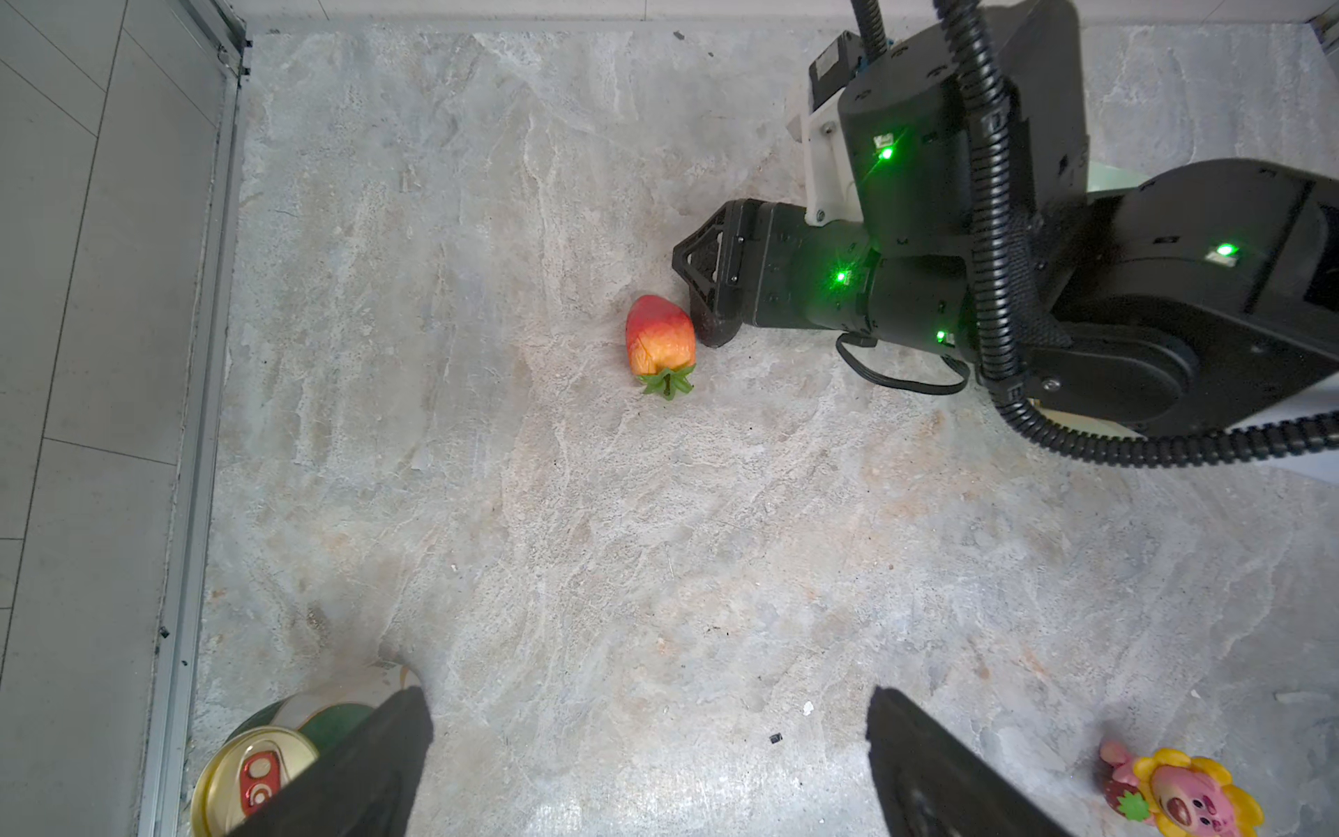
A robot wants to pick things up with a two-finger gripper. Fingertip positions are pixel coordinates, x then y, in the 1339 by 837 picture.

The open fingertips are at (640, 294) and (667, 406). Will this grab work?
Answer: Yes

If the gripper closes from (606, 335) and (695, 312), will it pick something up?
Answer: No

